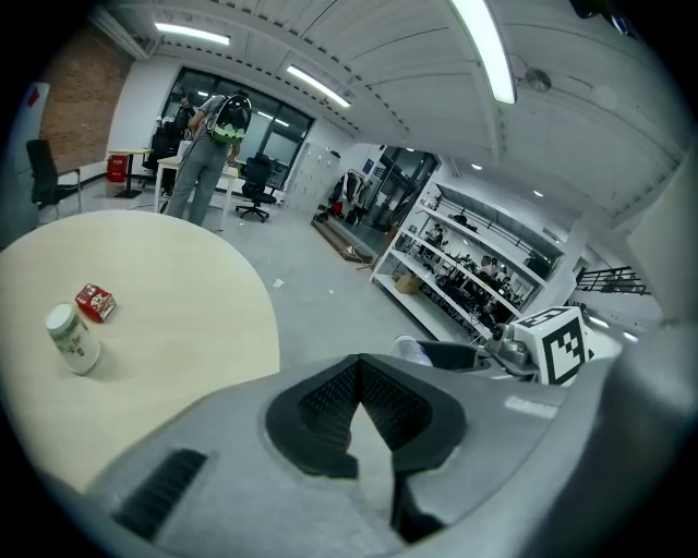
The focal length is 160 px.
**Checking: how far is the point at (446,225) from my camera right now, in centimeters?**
About 241.1 centimeters

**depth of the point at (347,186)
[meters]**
About 4.657 meters

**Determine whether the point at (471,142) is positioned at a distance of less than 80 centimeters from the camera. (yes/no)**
No

